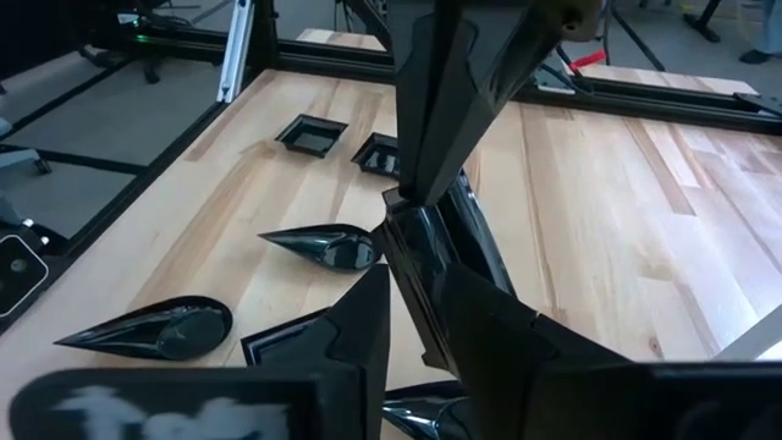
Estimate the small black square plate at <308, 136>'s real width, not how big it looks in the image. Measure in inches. 2.3
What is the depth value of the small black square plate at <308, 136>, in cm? 45.0
